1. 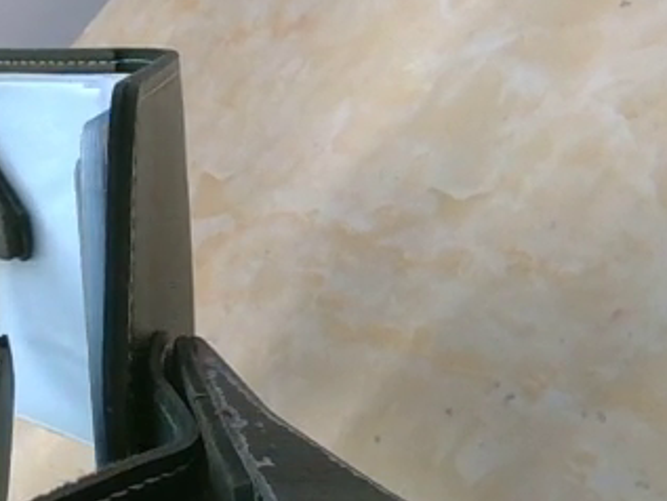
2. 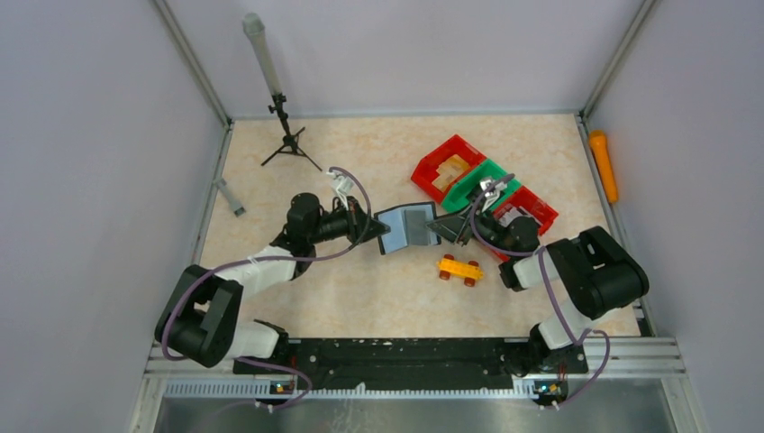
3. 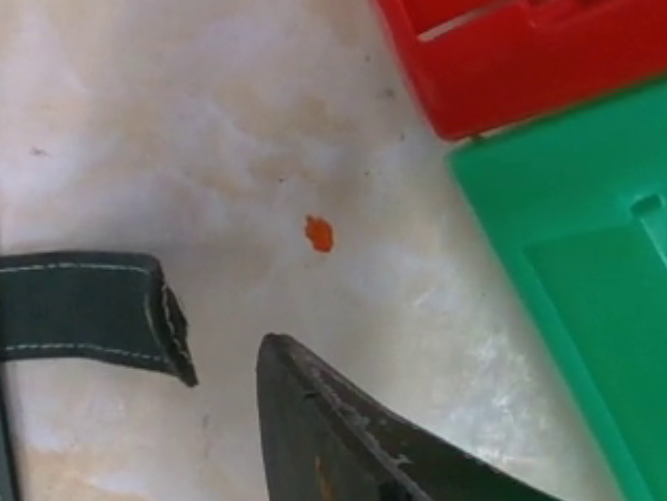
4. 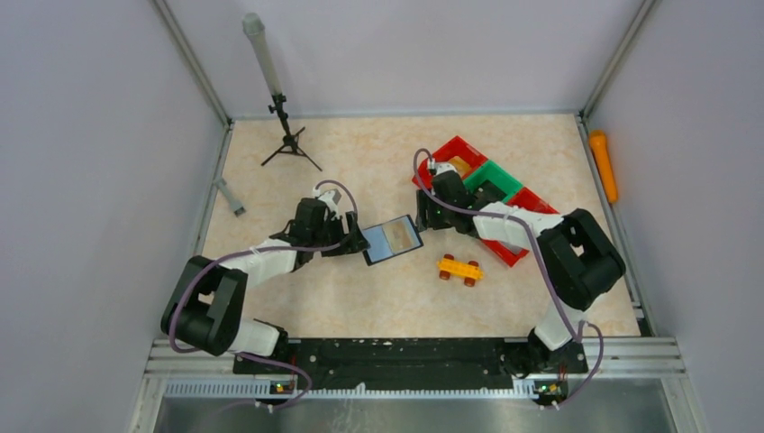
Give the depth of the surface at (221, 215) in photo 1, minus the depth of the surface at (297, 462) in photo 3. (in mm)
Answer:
321 mm
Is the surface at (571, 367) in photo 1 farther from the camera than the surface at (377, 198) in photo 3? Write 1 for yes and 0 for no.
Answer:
1
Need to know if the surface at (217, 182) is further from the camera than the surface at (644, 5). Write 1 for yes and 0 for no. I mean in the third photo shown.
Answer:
1
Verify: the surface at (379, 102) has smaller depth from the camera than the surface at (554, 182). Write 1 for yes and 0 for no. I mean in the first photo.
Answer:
0
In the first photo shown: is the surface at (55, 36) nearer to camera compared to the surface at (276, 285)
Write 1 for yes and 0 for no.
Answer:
0
